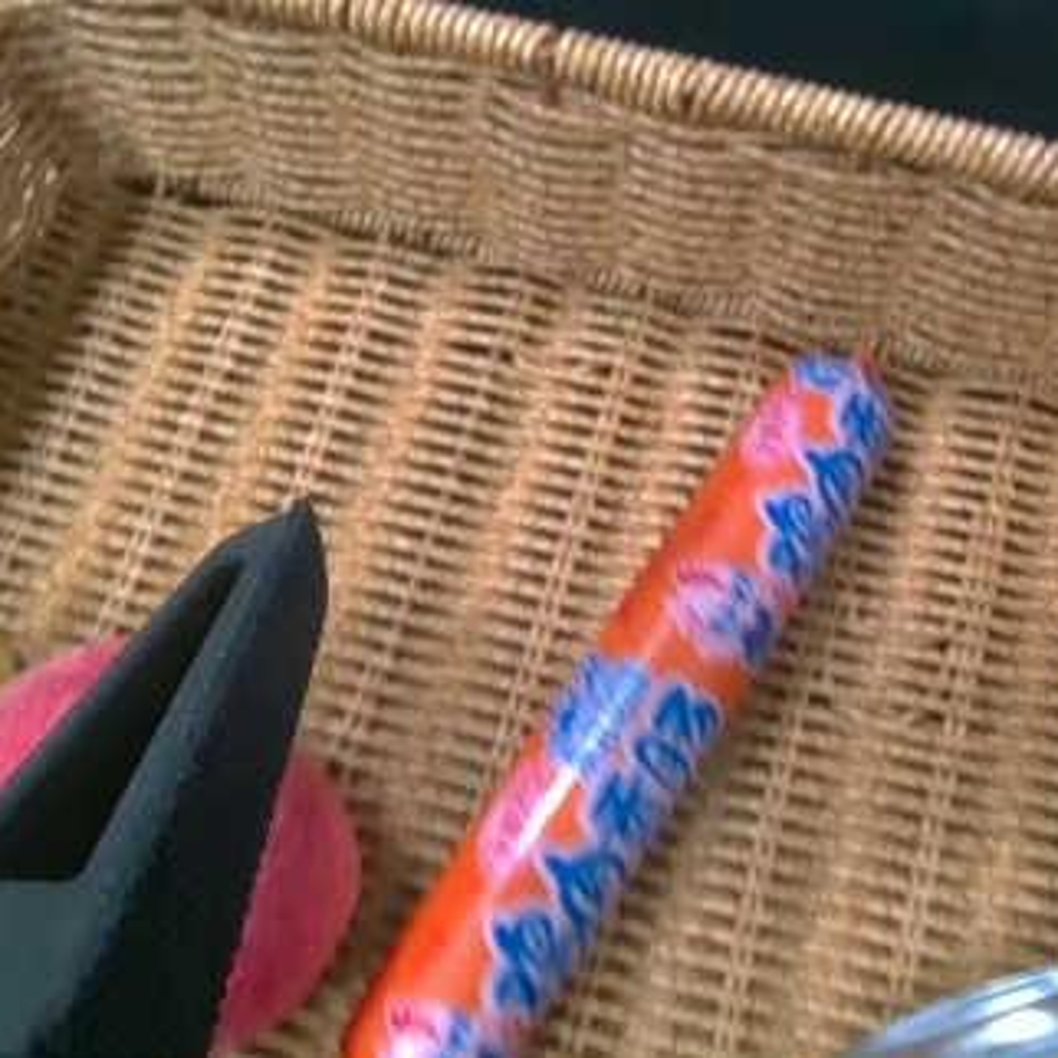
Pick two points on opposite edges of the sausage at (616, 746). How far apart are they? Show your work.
True size ≈ 2.7 cm
Edges: (557, 707), (681, 788)
Size in pixels = √((681 - 557)² + (788 - 707)²) = 148 px
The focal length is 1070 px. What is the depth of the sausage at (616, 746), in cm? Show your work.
Distance from the camera = focal length × true size / size in pixels = 1070 × 2.7 / 148 = 19.5 cm
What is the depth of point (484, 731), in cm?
22.1
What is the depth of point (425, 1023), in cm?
17.5
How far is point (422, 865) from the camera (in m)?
0.21
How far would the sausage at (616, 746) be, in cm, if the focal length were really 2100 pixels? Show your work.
Distance from the camera = focal length × true size / size in pixels = 2100 × 2.7 / 148 = 38.3 cm
